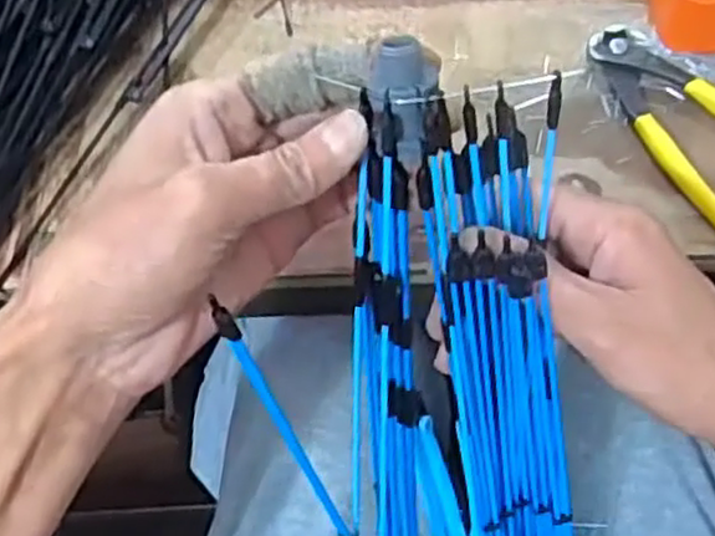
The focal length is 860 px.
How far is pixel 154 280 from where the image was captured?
0.268m

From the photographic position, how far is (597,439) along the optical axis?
45.3cm

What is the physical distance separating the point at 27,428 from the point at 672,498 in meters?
0.319

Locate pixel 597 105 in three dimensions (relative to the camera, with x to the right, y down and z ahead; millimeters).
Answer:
(137, -93, 473)

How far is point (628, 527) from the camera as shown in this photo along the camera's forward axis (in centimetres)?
43.8

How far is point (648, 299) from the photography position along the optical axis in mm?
282

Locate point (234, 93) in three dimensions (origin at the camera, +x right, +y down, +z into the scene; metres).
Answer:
(-0.039, -0.057, 0.291)

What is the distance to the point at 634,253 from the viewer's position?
0.942ft

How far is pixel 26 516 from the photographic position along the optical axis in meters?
0.297

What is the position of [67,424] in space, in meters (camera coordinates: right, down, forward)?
(-0.090, 0.050, 0.290)

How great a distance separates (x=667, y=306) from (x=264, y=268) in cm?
14.2

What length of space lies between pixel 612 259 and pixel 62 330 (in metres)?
0.177

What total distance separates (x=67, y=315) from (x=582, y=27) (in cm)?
35.3

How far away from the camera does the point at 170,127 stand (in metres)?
0.285

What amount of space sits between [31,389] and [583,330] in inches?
6.89

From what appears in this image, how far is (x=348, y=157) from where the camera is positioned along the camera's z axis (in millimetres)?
285

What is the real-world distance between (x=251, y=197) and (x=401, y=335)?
0.085 m

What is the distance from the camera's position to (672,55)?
0.480 m
